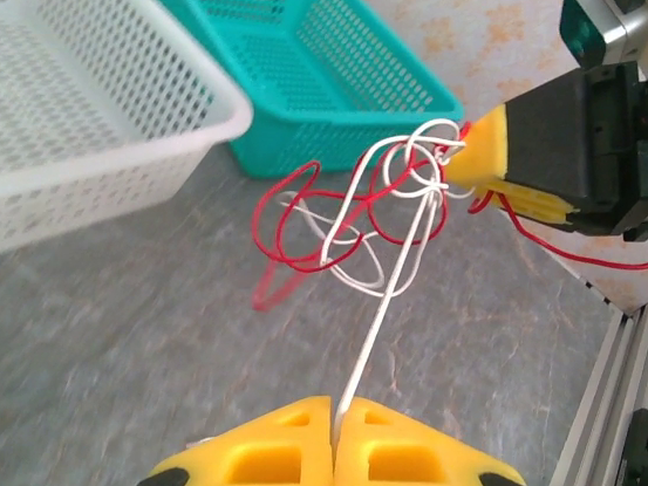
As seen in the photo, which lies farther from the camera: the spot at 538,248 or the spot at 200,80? The spot at 538,248.
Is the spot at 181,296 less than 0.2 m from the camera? No.
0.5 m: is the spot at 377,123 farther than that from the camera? No.
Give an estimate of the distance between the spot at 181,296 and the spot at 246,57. 0.373 m.
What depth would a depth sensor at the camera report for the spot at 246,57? 0.591 m.
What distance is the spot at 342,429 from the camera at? 0.076 m.
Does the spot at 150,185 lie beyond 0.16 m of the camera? Yes.
